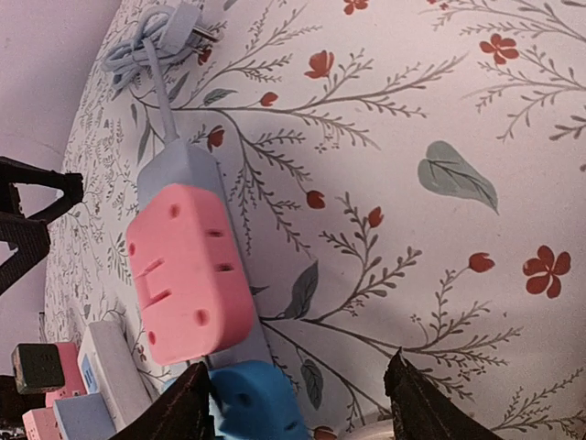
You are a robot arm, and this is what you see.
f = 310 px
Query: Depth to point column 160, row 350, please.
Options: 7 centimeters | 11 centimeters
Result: 11 centimeters
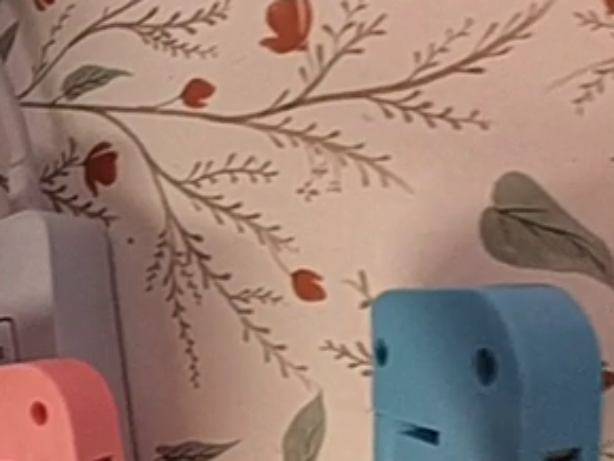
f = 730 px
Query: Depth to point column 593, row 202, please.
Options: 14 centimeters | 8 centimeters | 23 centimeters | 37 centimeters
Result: 14 centimeters
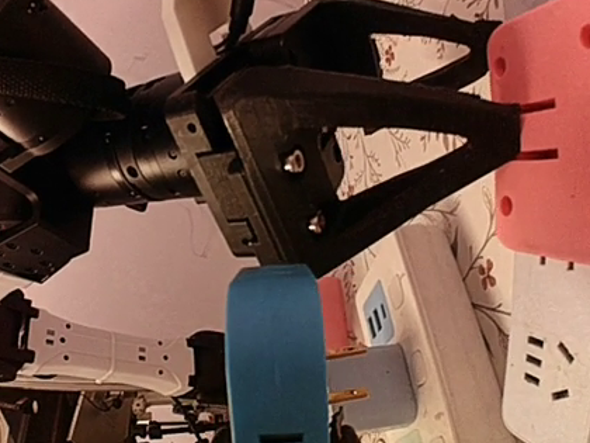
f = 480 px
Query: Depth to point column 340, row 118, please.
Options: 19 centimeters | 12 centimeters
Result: 12 centimeters
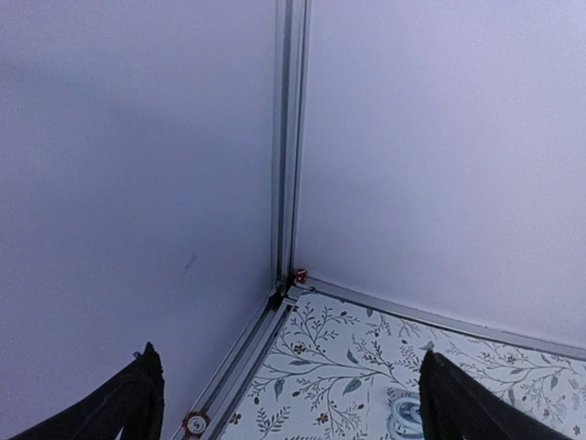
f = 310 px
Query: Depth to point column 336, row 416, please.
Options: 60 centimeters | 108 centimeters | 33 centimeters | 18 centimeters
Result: 33 centimeters
